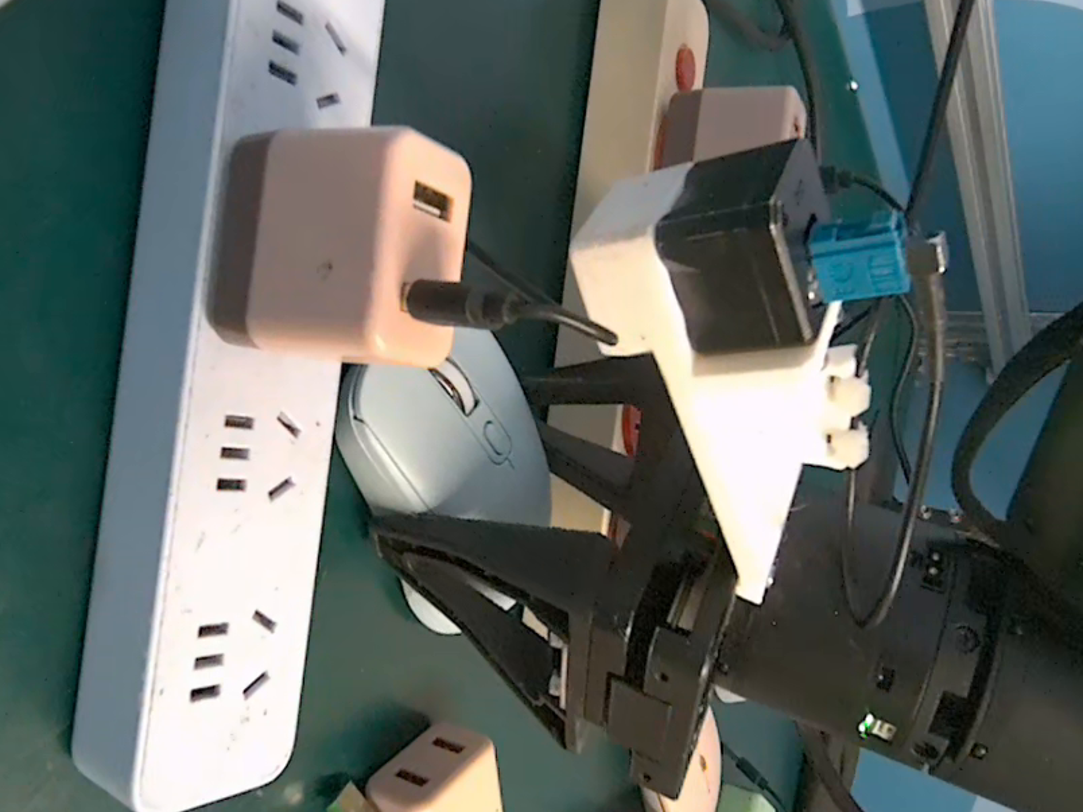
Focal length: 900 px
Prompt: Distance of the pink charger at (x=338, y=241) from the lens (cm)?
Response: Maybe 17.0 centimeters.

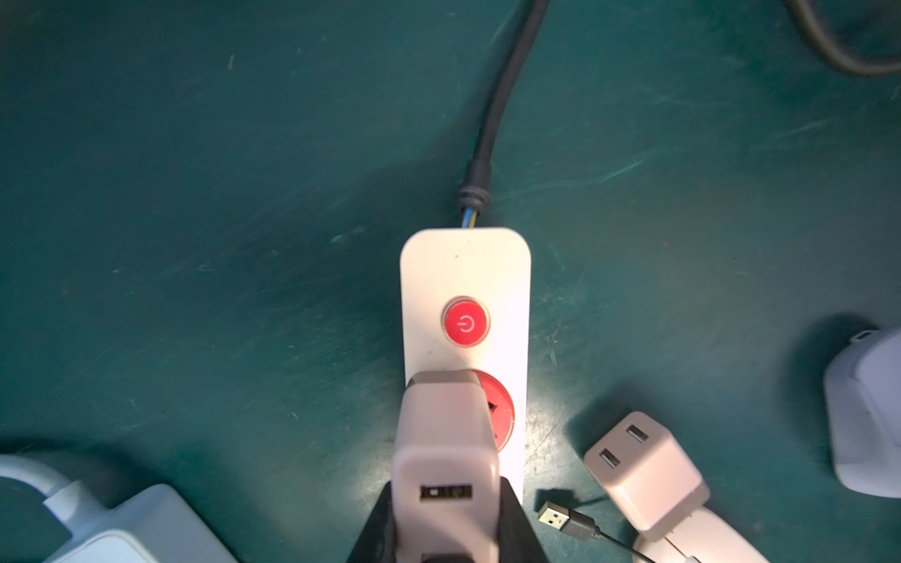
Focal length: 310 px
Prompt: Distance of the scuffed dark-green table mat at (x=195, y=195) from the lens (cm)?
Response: Maybe 12.0 centimeters.

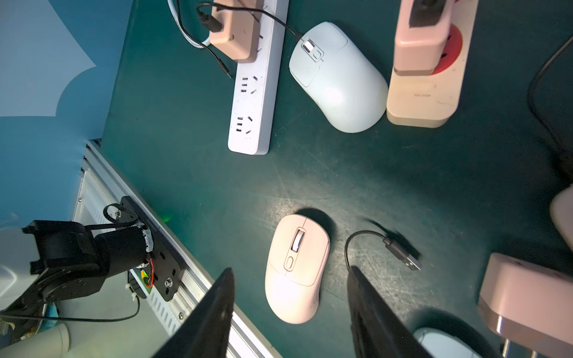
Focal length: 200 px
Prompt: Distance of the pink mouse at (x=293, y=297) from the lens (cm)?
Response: Maybe 19.0 centimeters.

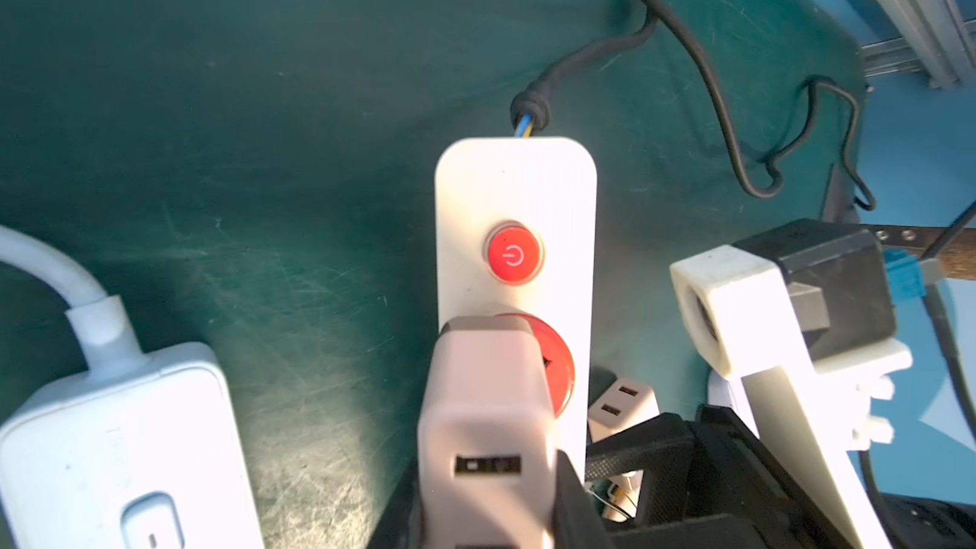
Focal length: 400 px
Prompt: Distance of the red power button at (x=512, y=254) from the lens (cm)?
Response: Maybe 10.4 centimeters.

